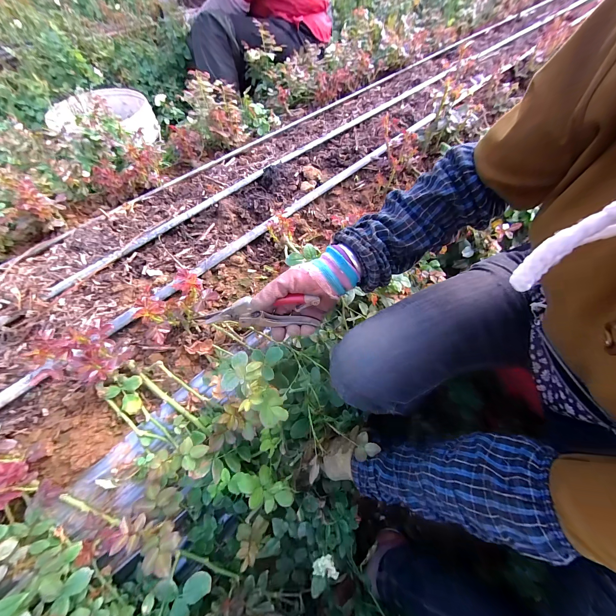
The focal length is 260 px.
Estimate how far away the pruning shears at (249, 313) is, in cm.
36.9
